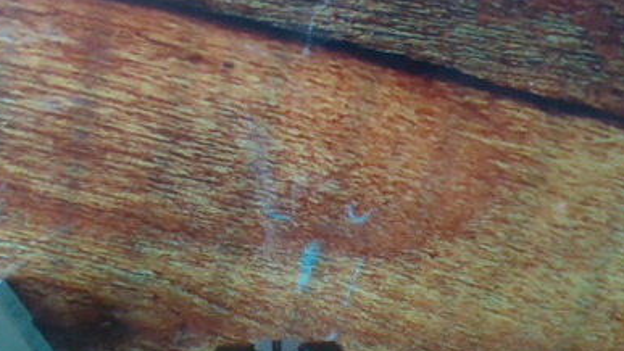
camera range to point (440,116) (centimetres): 31.4
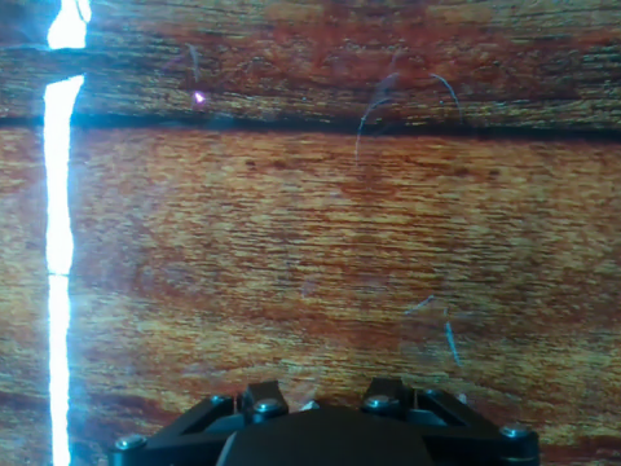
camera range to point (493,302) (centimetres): 29.0
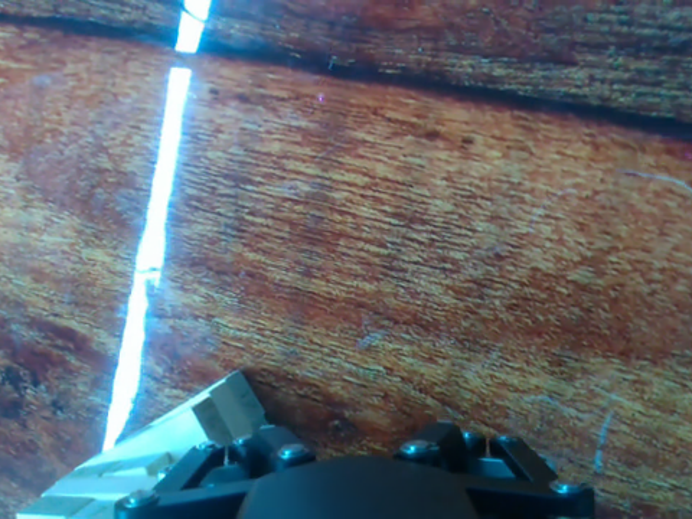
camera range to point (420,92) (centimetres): 26.7
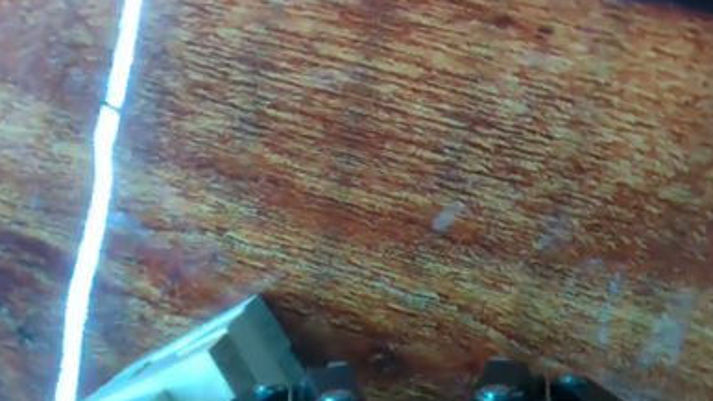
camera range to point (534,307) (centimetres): 30.1
